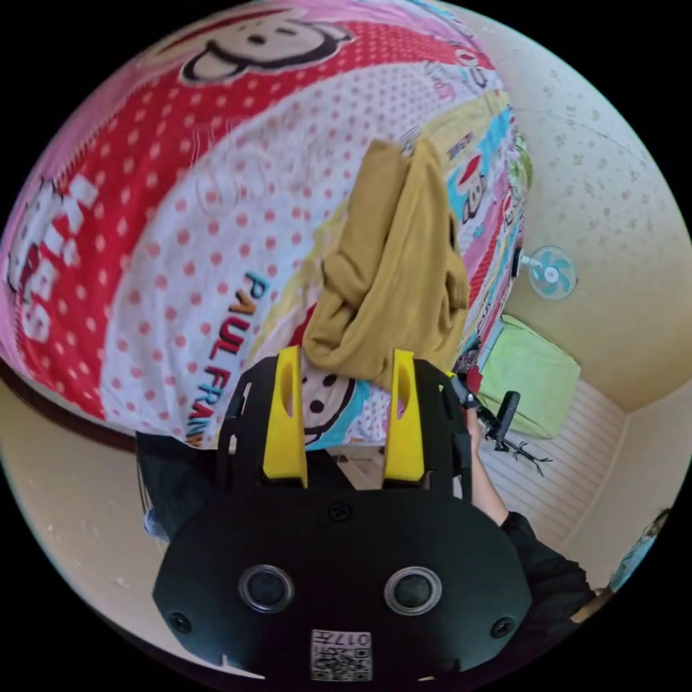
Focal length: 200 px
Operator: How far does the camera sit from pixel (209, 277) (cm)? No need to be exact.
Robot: 10 centimetres
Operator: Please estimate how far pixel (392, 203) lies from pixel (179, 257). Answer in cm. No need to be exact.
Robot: 17 centimetres
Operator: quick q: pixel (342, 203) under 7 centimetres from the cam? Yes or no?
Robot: no
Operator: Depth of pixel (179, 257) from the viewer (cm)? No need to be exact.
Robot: 8 centimetres
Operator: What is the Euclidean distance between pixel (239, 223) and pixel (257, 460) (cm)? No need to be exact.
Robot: 13 centimetres
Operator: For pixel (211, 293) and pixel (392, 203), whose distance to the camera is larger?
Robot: pixel (392, 203)
